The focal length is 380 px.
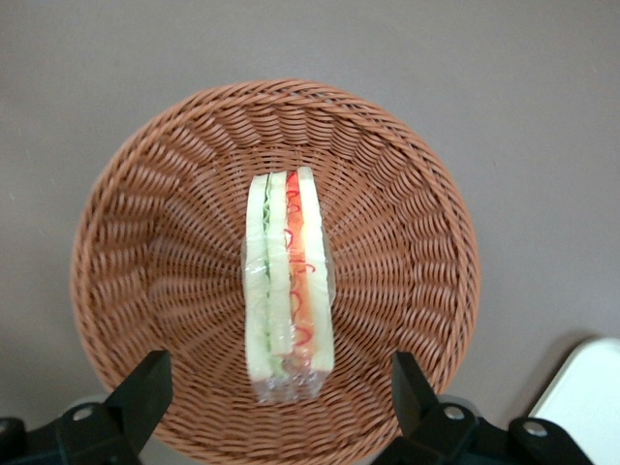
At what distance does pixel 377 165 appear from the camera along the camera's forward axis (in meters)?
0.286

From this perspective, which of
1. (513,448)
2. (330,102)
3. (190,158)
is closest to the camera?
(513,448)

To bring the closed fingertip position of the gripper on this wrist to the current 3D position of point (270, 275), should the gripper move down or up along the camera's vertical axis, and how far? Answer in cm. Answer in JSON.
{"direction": "up", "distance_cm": 3.1}

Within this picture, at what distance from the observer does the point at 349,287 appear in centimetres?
30.5

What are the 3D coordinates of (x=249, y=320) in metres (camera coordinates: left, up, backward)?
(0.034, -0.045, -0.203)

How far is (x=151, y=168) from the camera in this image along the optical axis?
0.887ft

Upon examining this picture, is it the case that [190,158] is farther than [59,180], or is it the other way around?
[59,180]

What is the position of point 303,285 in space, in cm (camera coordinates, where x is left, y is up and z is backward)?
(0.5, -2.7, -21.0)

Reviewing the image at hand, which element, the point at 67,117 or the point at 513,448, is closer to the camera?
the point at 513,448

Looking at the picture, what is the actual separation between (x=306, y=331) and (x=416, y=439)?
0.381ft

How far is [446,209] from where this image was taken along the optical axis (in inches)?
10.27

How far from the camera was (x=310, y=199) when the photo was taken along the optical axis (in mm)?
233

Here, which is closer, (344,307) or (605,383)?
(344,307)

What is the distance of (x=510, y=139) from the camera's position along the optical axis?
0.315 meters

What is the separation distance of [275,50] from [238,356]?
254mm

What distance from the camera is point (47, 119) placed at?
0.988ft

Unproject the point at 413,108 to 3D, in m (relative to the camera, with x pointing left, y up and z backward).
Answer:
(-0.083, 0.107, -0.309)

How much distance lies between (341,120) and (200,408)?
25.0 centimetres

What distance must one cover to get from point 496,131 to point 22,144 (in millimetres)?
390

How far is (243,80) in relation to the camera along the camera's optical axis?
11.90 inches

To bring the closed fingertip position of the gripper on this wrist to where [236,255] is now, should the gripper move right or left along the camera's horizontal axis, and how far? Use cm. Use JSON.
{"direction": "left", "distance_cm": 5.0}

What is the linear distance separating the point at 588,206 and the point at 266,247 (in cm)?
29.0

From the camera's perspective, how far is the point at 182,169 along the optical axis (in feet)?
0.947

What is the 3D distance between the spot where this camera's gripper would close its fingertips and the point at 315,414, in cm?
17.6

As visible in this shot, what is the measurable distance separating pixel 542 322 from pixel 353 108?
0.256 meters

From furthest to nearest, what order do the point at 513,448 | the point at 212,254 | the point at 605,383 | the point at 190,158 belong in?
the point at 605,383 > the point at 212,254 > the point at 190,158 > the point at 513,448

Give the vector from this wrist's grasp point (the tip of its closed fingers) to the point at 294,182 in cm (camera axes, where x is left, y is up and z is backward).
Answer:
(0.0, 8.7, -7.3)
